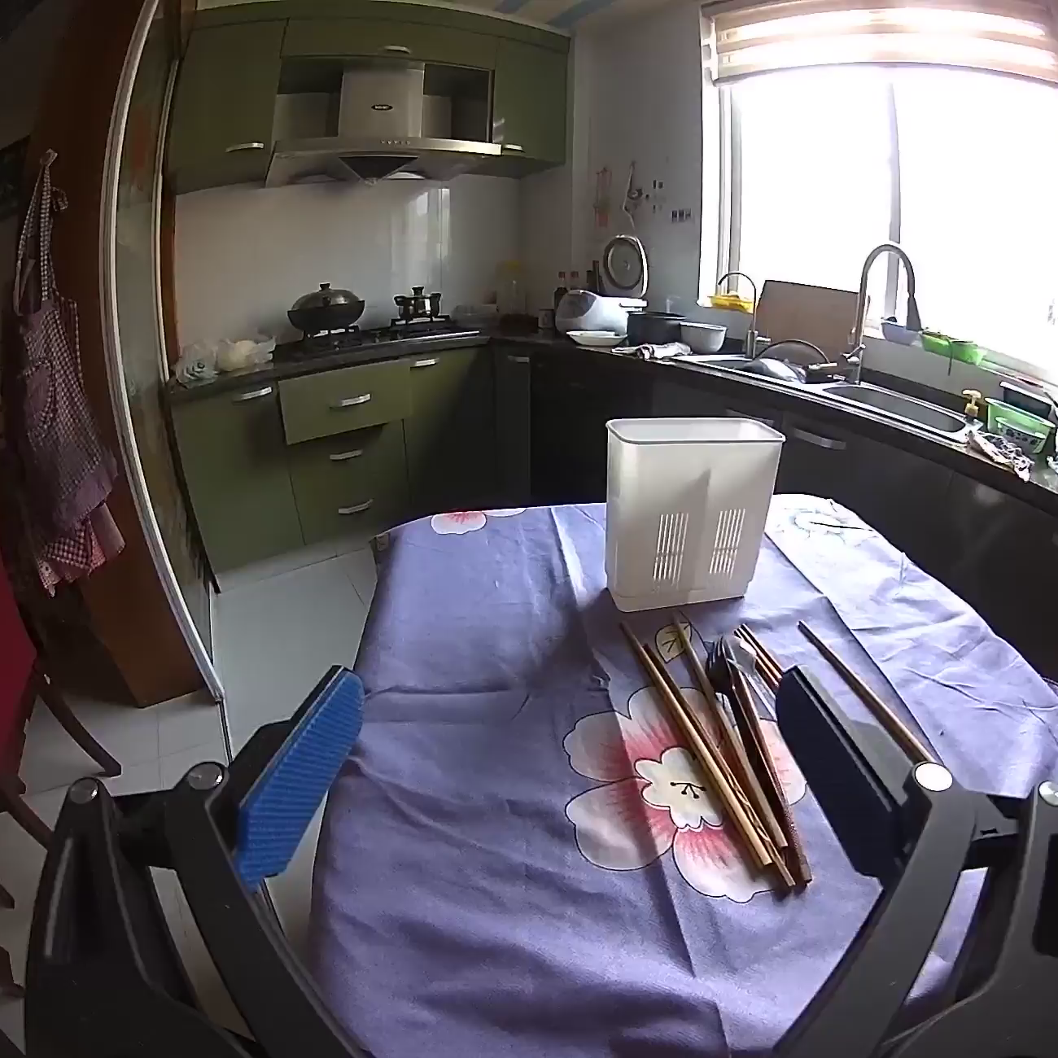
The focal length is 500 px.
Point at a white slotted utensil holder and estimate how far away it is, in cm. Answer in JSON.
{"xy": [692, 513], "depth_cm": 39.7}
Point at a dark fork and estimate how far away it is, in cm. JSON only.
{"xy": [724, 664], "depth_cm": 35.5}
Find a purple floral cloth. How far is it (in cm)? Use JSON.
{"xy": [492, 815], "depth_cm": 25.6}
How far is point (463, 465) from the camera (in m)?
2.04
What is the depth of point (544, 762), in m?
0.29
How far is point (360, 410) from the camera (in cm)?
159.8
